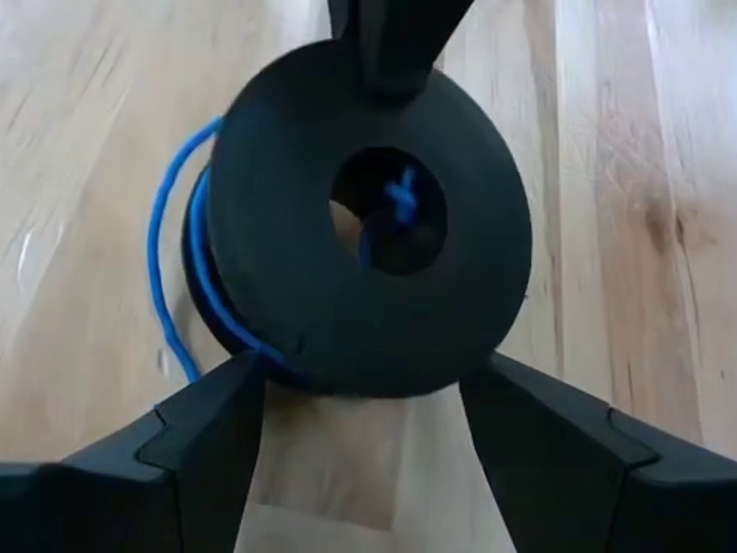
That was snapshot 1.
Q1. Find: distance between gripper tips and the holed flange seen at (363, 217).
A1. About 3.3 cm.

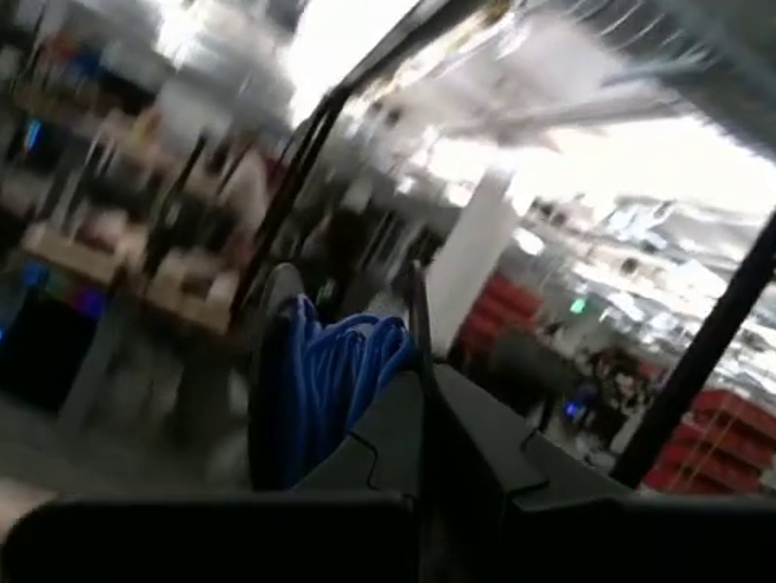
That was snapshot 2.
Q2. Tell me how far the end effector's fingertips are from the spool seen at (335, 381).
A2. About 1.8 cm.

